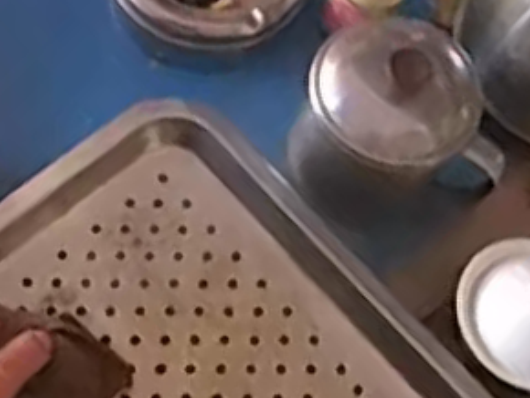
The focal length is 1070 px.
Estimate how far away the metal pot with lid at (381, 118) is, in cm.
61.0
